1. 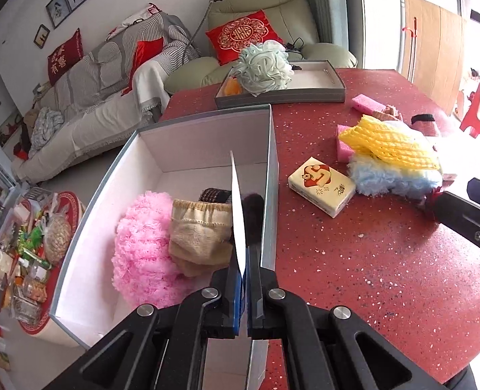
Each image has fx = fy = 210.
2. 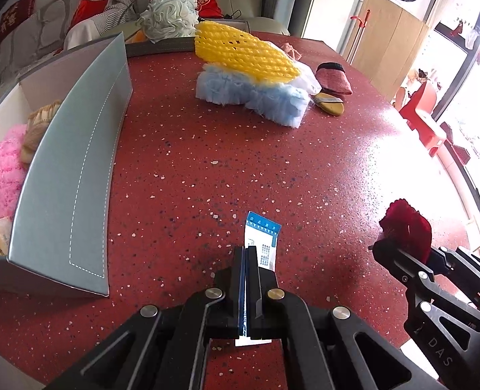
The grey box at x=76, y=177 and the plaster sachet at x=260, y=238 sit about 5.2 inches from each other.
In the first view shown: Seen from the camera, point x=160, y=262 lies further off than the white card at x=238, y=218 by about 2.4 inches.
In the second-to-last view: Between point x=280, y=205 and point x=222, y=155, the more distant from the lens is point x=222, y=155.
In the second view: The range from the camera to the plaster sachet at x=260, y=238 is 5.5 inches.
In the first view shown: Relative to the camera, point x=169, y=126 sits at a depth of 10.4 inches.
